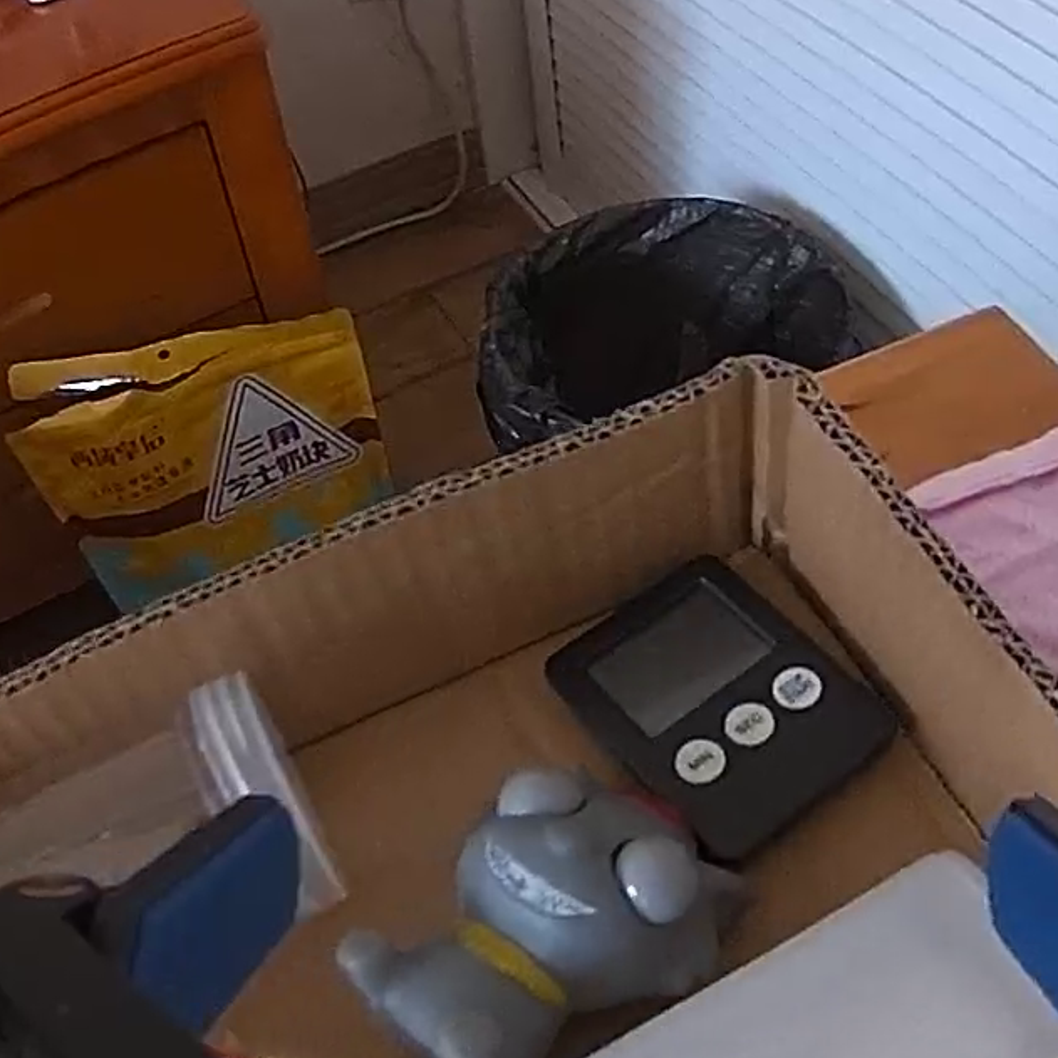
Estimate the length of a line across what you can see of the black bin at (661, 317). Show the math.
Physical size ≈ 25.5 cm
Edge pixels: (475, 352), (828, 258)
Apparent size = √((828 − 475)² + (352 − 258)²) = 365 px
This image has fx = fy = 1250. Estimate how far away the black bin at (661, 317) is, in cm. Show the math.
Depth = focal length × physical size / apparent size = 1250 × 25.5 / 365 = 87.3 cm
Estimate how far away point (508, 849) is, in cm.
22.4
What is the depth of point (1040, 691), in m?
0.21
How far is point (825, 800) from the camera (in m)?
0.27
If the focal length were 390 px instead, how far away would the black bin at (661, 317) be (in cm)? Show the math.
Depth = focal length × physical size / apparent size = 390 × 25.5 / 365 = 27.2 cm
